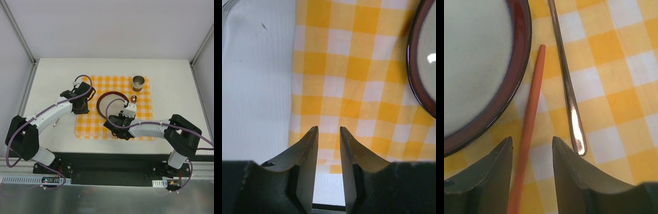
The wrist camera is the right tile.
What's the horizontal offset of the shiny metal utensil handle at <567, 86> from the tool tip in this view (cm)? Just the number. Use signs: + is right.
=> 2.8
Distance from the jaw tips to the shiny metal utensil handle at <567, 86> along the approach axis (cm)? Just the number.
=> 5.0
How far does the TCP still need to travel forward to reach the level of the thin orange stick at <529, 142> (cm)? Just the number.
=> 1.2
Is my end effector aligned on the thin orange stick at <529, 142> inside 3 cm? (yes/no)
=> yes
